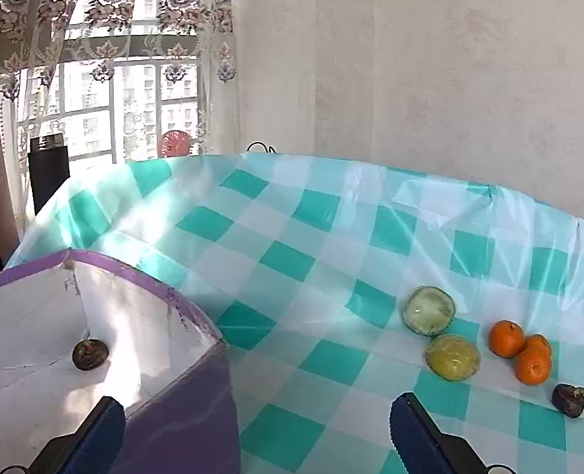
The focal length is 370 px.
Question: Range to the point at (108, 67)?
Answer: Approximately 95 cm.

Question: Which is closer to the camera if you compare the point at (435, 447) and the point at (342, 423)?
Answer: The point at (435, 447), I think.

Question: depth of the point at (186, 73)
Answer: 112 cm.

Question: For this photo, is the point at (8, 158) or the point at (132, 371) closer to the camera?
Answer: The nearer one is the point at (132, 371).

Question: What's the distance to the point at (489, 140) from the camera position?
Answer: 81 cm or so.

